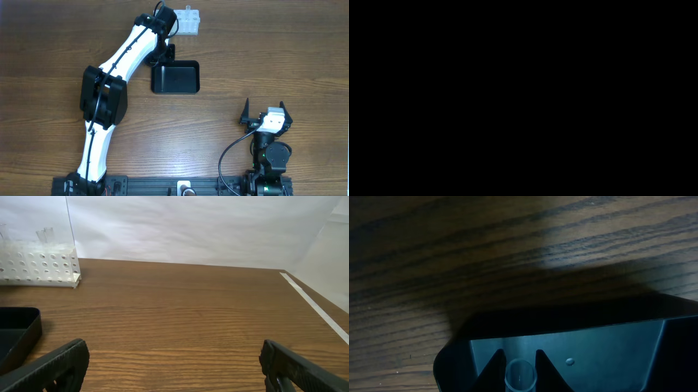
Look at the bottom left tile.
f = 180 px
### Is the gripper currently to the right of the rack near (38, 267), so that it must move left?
yep

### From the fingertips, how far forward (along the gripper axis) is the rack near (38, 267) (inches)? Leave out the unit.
11.8

